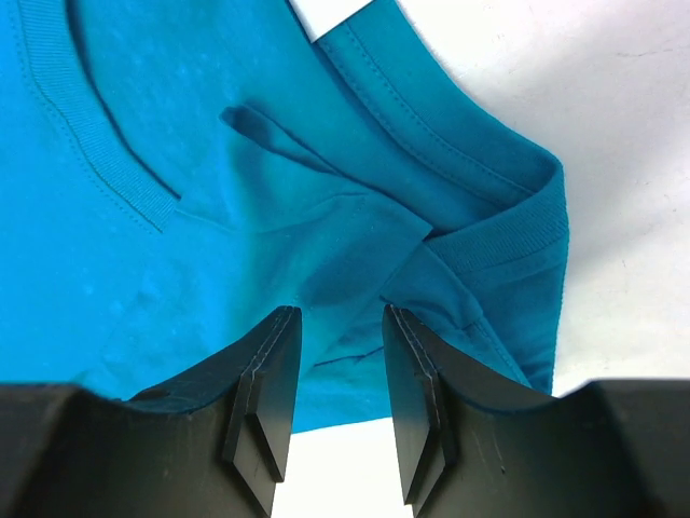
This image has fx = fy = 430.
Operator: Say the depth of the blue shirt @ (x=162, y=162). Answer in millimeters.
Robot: approx. 146 mm
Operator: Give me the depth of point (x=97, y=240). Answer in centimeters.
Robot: approx. 16.9 cm
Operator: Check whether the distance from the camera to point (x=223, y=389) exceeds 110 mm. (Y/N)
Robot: N
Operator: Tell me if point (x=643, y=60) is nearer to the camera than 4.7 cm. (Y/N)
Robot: N
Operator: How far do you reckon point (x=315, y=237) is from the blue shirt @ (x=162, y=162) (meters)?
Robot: approx. 0.059 m
